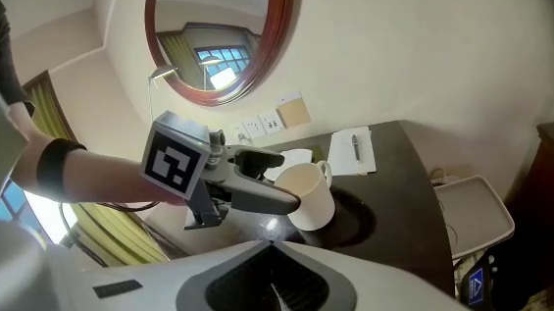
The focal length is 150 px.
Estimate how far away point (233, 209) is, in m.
0.40
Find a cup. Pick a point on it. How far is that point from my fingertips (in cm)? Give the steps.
Where the fingertips would meet: pixel (263, 234), depth ≈ 10.7 cm
Cup: pixel (313, 197), depth ≈ 19.9 cm
Forward = object depth − fingertip depth = 19.9 − 10.7 = 9.2 cm
Right of the fingertips ≈ 6.4 cm
Down from the fingertips ≈ -0.7 cm
Distance = √(forward² + right² + down²) = √(9.2² + 6.4² + (-0.7)²) = 11.2 cm
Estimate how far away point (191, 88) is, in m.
0.62
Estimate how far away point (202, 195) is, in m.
0.15
